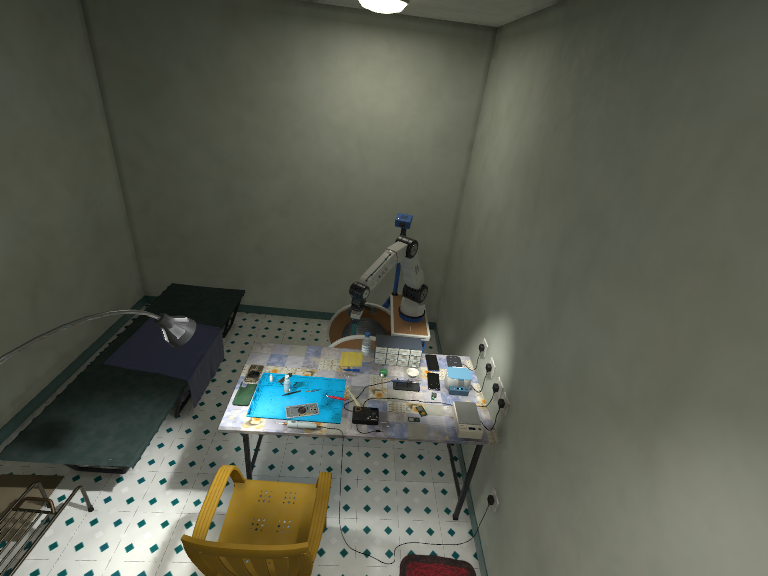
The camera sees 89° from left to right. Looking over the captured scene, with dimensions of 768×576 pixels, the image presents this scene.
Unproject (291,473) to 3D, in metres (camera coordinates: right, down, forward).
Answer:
(-0.576, 1.155, 2.420)

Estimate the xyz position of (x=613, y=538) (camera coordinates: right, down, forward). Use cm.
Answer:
(64.2, 70.0, 108.7)

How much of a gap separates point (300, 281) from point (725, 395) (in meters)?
3.293

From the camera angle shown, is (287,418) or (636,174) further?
(287,418)

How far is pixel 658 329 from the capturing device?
0.997m

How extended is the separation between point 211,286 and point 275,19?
2.311 meters

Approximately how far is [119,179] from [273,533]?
10.002ft

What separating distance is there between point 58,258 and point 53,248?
8.2cm

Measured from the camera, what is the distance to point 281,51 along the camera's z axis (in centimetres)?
280.7

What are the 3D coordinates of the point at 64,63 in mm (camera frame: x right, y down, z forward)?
(-2123, -1492, 2583)

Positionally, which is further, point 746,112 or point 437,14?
point 437,14

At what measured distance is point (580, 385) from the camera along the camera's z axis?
131.7 cm

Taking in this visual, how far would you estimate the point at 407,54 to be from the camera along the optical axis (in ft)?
9.236

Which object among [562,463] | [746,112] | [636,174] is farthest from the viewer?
[562,463]

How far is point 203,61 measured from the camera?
2.838m

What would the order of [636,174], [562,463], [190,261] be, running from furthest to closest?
[190,261], [562,463], [636,174]

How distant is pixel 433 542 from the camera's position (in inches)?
84.76

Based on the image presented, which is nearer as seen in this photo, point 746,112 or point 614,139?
point 746,112

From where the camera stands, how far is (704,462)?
833mm

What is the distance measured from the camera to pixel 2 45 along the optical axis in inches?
84.86

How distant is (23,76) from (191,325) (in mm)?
2157

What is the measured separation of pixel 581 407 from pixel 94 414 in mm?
2551

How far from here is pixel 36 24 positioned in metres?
2.351
